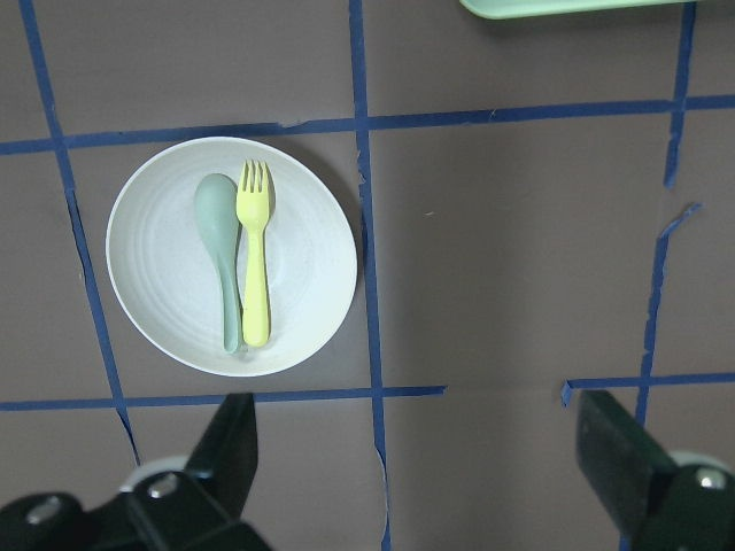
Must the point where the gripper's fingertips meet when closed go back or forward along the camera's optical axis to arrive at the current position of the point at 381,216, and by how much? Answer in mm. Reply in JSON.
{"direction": "forward", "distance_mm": 278}

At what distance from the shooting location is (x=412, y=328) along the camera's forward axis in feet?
1.535

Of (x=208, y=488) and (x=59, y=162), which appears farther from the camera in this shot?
(x=59, y=162)

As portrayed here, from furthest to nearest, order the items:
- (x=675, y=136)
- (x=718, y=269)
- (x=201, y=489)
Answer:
1. (x=718, y=269)
2. (x=675, y=136)
3. (x=201, y=489)

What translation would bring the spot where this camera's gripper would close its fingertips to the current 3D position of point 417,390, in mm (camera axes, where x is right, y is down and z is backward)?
(25, 68, -328)

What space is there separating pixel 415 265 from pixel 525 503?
0.268 meters

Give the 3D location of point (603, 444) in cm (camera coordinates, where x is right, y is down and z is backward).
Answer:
(5.4, 4.1, -12.7)

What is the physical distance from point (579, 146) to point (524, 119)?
0.158 ft

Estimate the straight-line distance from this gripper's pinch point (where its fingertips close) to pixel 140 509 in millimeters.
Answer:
85

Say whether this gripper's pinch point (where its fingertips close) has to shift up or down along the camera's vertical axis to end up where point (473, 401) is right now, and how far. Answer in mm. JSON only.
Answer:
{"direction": "down", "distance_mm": 78}

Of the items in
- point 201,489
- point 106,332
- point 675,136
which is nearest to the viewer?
point 201,489

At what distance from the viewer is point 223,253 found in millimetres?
430

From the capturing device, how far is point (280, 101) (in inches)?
16.17

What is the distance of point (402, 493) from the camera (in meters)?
0.524

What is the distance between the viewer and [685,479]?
100mm

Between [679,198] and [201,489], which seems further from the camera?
[679,198]

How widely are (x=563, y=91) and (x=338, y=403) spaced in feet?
1.062

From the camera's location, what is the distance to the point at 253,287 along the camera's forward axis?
1.458ft

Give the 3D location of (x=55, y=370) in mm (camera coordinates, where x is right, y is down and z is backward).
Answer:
(-294, 88, -490)

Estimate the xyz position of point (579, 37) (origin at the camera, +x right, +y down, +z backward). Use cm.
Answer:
(14.7, -17.2, -39.0)

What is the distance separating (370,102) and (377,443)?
0.307 meters

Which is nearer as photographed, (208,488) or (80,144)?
(208,488)

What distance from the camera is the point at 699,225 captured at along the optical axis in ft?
1.418

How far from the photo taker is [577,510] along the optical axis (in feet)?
1.723

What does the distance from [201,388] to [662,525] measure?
0.463 m

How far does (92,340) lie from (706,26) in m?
0.555

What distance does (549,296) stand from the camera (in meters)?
0.455
